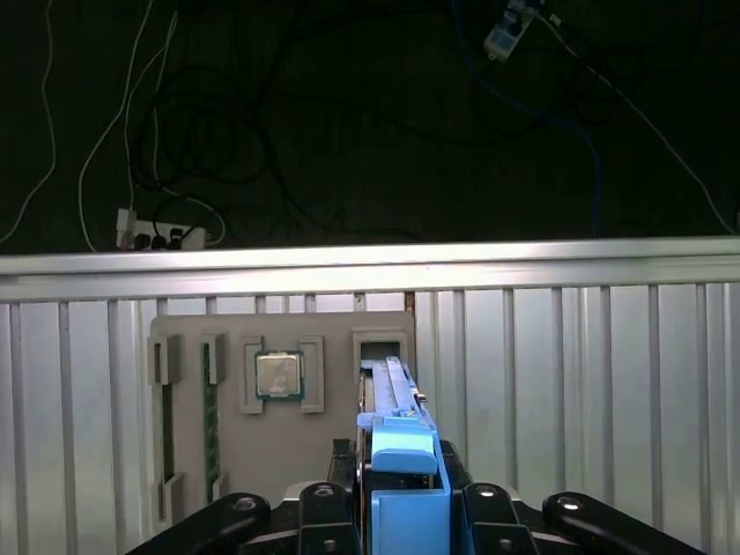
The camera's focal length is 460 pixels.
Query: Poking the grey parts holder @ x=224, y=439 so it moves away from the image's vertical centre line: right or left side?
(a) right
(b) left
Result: (a)
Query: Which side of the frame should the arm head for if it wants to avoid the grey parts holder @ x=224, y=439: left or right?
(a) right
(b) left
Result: (a)
